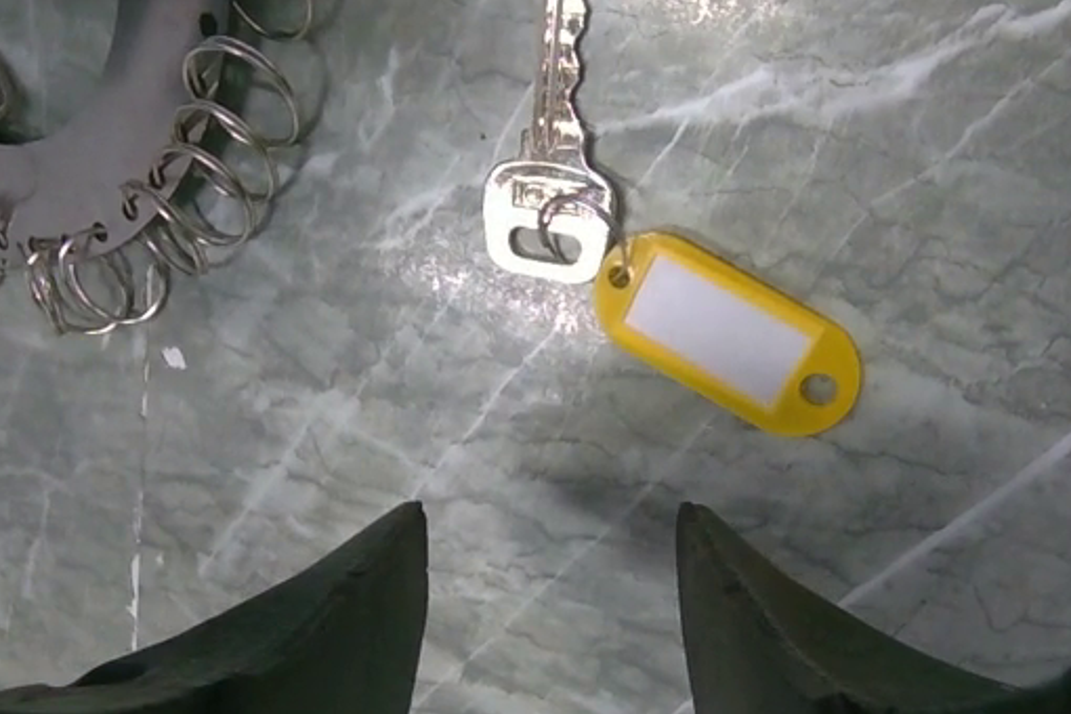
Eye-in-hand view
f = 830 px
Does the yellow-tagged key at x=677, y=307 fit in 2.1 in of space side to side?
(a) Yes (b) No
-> (a)
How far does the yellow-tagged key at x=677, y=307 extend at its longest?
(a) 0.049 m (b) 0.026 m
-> (a)
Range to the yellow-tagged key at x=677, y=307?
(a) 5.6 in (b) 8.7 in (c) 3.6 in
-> (a)
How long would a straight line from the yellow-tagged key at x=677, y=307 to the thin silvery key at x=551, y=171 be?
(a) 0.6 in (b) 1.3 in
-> (b)
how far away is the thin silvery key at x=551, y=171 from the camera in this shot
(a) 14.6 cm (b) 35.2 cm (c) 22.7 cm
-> (a)
